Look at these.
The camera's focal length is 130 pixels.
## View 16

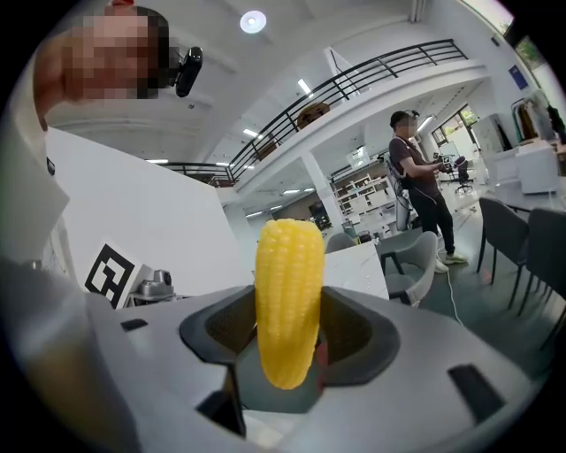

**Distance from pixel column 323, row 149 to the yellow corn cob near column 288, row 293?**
3.43 m

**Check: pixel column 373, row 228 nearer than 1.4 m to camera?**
no

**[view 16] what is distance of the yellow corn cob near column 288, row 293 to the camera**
0.10 m

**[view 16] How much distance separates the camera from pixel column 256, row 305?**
0.10 m

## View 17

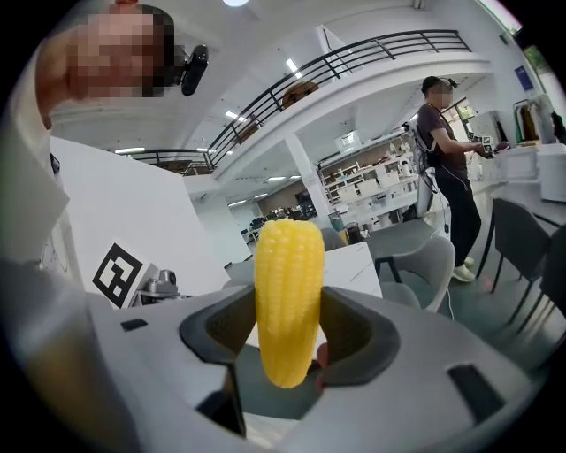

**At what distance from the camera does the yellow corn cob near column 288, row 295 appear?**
0.10 m

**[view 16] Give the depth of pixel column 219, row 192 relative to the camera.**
3.49 m

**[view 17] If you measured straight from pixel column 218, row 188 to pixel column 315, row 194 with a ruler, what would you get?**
2.69 m

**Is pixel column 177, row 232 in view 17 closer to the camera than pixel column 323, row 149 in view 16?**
yes

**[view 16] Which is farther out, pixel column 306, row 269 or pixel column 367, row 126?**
pixel column 367, row 126

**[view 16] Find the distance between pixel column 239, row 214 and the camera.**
5.32 m

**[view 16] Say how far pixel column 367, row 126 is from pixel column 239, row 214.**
5.10 m

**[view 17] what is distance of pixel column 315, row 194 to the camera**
2.43 m

